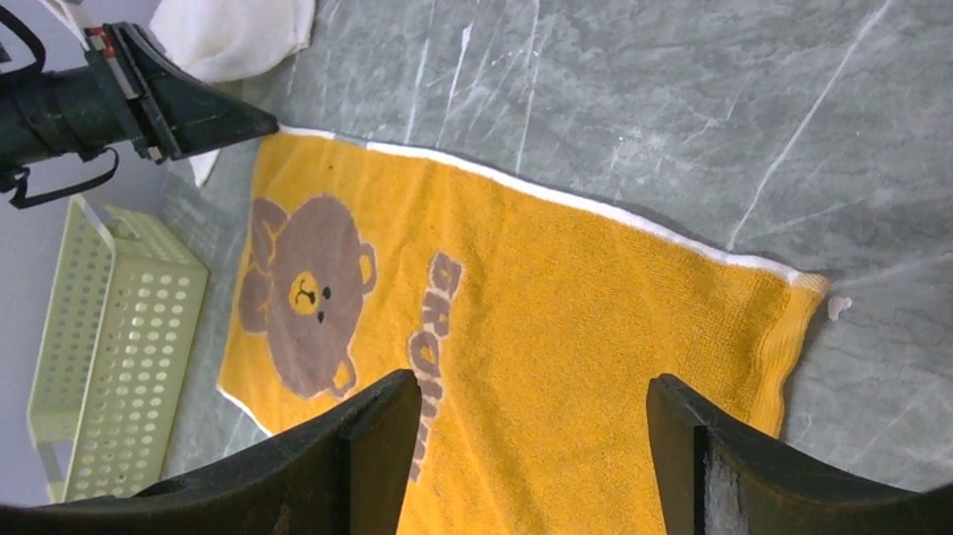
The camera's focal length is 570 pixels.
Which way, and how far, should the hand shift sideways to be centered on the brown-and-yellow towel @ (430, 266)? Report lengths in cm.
Looks like 7.2 cm left.

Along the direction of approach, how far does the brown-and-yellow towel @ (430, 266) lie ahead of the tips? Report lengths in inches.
Close to 6.7 in.

